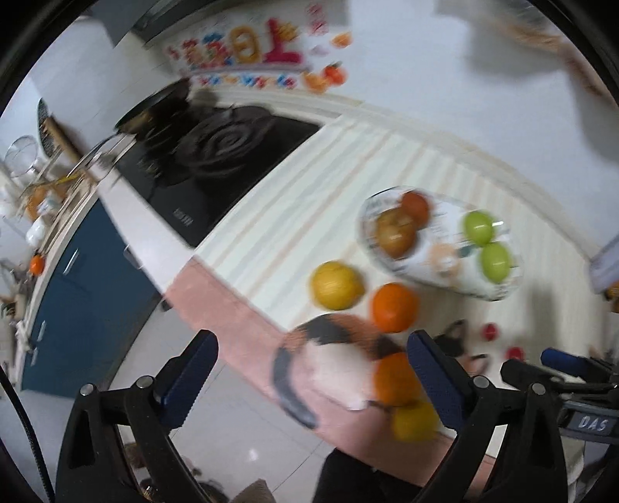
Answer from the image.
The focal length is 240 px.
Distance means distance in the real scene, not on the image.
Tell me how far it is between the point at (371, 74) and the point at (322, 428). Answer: 626 mm
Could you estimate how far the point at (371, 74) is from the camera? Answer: 369 mm
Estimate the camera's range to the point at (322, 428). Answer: 248 mm
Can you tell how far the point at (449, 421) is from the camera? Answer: 61 mm
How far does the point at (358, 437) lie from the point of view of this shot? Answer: 237 mm
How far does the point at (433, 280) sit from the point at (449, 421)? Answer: 268 mm
